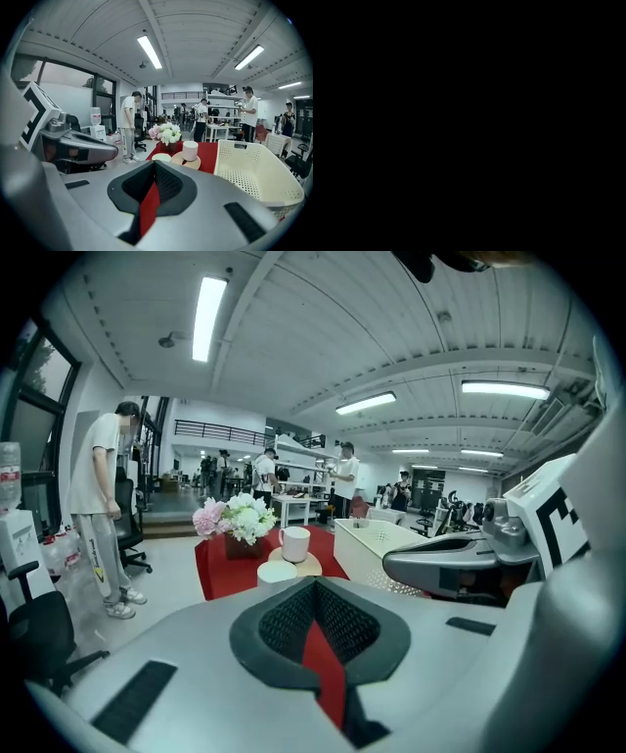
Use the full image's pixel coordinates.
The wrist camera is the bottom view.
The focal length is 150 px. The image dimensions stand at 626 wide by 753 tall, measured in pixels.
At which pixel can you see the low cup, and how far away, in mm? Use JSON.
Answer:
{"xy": [276, 572], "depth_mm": 274}

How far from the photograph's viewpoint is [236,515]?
39.8cm

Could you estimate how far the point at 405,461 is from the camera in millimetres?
4751

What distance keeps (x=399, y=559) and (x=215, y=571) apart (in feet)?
1.516

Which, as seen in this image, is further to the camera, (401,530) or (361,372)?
(361,372)

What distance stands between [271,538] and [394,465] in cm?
545.4

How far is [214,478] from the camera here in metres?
3.911

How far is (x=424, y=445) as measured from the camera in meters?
3.999

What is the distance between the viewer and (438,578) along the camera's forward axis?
0.086 m

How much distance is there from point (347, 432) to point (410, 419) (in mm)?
1873

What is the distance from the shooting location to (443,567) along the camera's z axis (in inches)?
3.31

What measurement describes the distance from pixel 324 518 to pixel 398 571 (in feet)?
11.935

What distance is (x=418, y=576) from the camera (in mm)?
100

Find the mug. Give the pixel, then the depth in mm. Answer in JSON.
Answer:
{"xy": [295, 543], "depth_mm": 429}

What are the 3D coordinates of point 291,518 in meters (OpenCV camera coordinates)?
(-0.488, 0.294, 3.366)

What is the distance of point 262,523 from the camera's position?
43.6 cm

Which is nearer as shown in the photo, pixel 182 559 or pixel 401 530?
pixel 401 530

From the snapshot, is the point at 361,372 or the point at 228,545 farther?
the point at 361,372

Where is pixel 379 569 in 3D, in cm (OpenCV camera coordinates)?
(13.7, 13.3, 27.5)
